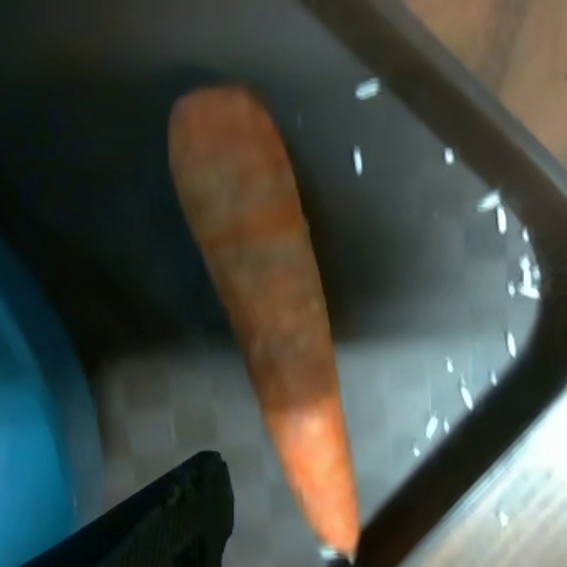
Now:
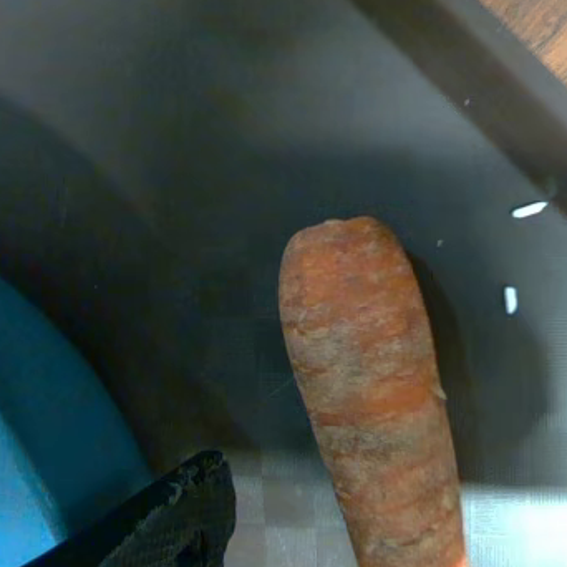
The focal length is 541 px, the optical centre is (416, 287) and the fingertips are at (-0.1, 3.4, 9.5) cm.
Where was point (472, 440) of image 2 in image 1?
[339, 294]
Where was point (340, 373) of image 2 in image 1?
[223, 201]
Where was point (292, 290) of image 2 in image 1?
[180, 140]
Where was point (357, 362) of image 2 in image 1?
[237, 191]
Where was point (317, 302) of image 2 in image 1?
[201, 146]
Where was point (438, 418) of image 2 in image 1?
[304, 242]
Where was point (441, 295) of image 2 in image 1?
[304, 162]
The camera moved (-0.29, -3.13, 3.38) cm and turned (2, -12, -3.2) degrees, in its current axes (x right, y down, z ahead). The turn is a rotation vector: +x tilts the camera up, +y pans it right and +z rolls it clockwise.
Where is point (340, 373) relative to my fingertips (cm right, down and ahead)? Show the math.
Same point in image 1: (223, 201)
Lens distortion: small
With the camera's turn undone = (223, 201) rotated by (-2, 12, 3.2) degrees = (348, 217)
Parallax in y = 217 - 373 = -156 px
Pixels from centre = 217 - 287 = -70 px
Depth = (focal length * move down - pixels from centre * move ahead) / parallax = (541 * (-3.13) - (-70) * 3.38) / (-156) = (-1693.33 - (-236.6)) / (-156) = -1456.73 / (-156) = 9.3 cm
Right of the camera = (x - centre x) * depth / focal length = (340 - 416) * 9.3 / 541 = -1.3 cm
Down from the camera = (y - centre y) * depth / focal length = (373 - 287) * 9.3 / 541 = 1.5 cm
Offset = (right, down, depth) - fingertips = (-1.3, 1.5, 9.3) - (-0.1, 3.4, 9.5) = (-1.2, -1.9, -0.2) cm
Is that point where the fingertips would close? maybe
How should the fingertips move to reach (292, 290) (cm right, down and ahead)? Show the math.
Same point in image 1: (180, 140)
Lens distortion: small
With the camera's turn undone = (180, 140) rotated by (-2, 12, 3.2) degrees = (314, 160)
Parallax in y = 160 - 290 = -130 px
Pixels from centre = 160 - 287 = -127 px
Depth = (focal length * move down - pixels from centre * move ahead) / parallax = (541 * (-3.13) - (-127) * 3.38) / (-130) = (-1693.33 - (-429.26)) / (-130) = -1264.07 / (-130) = 9.7 cm
Right of the camera = (x - centre x) * depth / focal length = (292 - 416) * 9.7 / 541 = -2.2 cm
Down from the camera = (y - centre y) * depth / focal length = (290 - 287) * 9.7 / 541 = 0.1 cm
Offset = (right, down, depth) - fingertips = (-2.2, 0.1, 9.7) - (-0.1, 3.4, 9.5) = (-2.1, -3.3, 0.2) cm
Is that point where the fingertips would close? no
